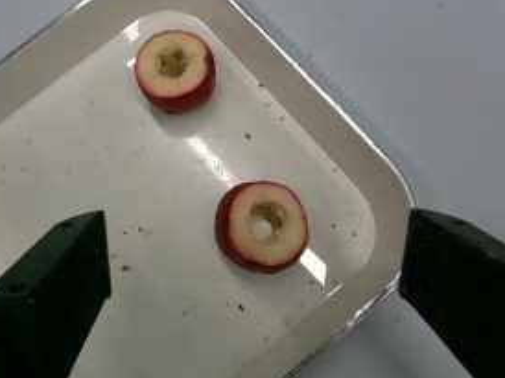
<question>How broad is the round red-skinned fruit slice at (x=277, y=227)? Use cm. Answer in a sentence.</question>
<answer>To fit around the round red-skinned fruit slice at (x=277, y=227), the fingers should spread 2.8cm.</answer>
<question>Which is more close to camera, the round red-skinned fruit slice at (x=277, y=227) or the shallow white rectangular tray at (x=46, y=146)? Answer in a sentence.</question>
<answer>From the camera's viewpoint, the closer of the round red-skinned fruit slice at (x=277, y=227) and the shallow white rectangular tray at (x=46, y=146) is the round red-skinned fruit slice.</answer>
